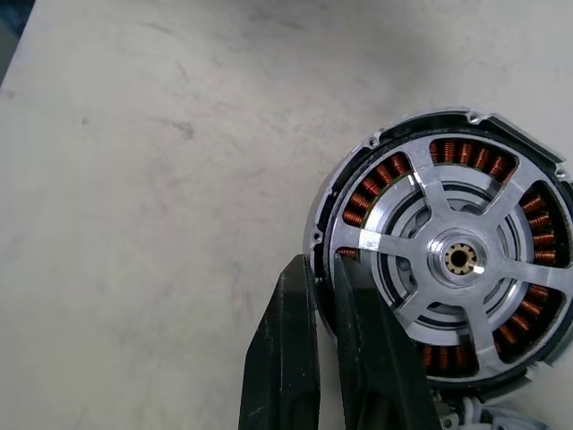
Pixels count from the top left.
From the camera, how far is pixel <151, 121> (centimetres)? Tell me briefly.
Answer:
The distance from the camera to pixel <151, 121> is 14.2 cm.
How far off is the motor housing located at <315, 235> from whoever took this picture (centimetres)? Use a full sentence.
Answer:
Looking through the camera, the motor housing located at <315, 235> is about 10.0 cm away.
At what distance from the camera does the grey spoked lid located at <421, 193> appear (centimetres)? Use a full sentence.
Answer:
Measured from the camera, the grey spoked lid located at <421, 193> is 9.7 cm away.
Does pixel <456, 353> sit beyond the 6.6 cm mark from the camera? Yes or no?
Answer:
Yes
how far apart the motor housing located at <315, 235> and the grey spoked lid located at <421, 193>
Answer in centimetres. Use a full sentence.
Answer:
The distance separating the motor housing located at <315, 235> and the grey spoked lid located at <421, 193> is roughly 3.1 cm.
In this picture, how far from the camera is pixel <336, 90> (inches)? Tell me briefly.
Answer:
Pixel <336, 90> lies at roughly 5.8 in from the camera.
